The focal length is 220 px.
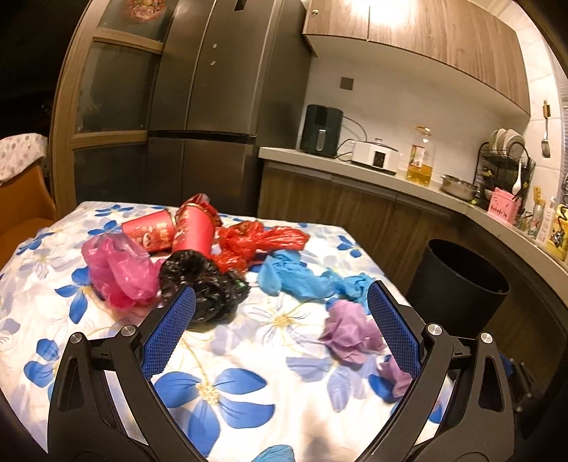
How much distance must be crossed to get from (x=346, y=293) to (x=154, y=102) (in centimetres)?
132.5

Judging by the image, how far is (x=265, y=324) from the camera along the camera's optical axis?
0.223m

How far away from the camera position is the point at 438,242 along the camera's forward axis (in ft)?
1.321

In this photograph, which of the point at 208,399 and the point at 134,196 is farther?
the point at 134,196

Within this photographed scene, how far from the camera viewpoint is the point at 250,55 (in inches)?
27.35

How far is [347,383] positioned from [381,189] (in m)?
0.812

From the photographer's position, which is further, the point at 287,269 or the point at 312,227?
the point at 312,227

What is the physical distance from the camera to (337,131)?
1.147 metres

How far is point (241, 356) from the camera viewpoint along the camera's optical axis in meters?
0.178

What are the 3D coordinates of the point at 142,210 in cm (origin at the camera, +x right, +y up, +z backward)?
(-33.6, 3.7, -44.4)

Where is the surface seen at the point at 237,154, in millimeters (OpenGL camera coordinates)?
(-186, 298, -861)

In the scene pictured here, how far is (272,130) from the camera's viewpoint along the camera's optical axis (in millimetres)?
1001

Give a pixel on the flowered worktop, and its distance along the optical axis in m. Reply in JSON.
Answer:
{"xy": [231, 391], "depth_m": 0.142}

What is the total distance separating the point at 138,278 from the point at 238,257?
139 mm

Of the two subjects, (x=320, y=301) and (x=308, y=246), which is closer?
(x=320, y=301)

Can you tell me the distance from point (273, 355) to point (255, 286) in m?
0.107

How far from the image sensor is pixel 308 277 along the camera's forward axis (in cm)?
26.9

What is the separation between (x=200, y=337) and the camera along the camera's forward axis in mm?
186
